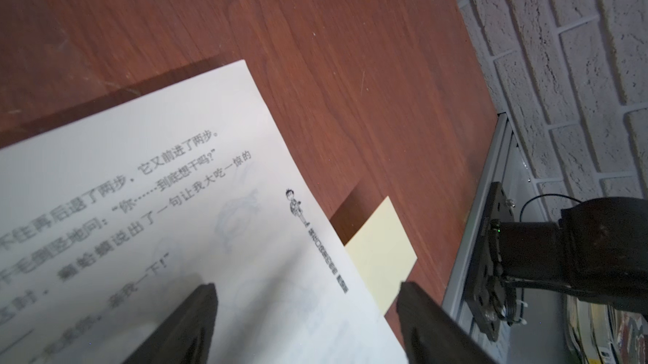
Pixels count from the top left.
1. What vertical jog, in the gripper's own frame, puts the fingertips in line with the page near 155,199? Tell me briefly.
Approximately 1.1 inches up.
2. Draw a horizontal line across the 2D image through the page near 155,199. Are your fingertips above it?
No.
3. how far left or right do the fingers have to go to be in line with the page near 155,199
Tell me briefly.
2.4 inches to the left, roughly.
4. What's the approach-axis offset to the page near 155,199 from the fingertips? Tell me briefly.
Roughly 0.6 inches.
